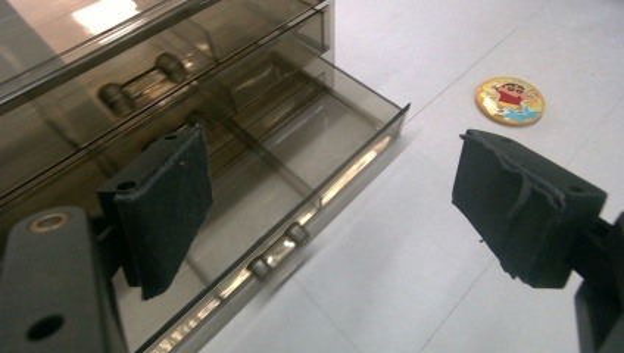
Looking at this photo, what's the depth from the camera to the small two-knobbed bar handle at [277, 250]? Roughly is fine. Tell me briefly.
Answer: Approximately 16 centimetres.
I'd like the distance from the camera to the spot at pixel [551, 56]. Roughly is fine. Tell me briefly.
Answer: Estimated at 25 centimetres.
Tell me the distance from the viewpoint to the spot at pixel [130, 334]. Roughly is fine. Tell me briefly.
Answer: Estimated at 15 centimetres.
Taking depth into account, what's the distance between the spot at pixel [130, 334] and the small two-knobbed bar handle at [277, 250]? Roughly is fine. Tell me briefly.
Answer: I'd say 8 centimetres.
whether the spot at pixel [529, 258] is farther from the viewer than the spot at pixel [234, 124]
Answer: No
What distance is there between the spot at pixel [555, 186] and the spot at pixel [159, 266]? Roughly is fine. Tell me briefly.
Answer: They're about 9 centimetres apart.
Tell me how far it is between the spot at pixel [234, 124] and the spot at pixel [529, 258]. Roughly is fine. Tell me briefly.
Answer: 18 centimetres or so.
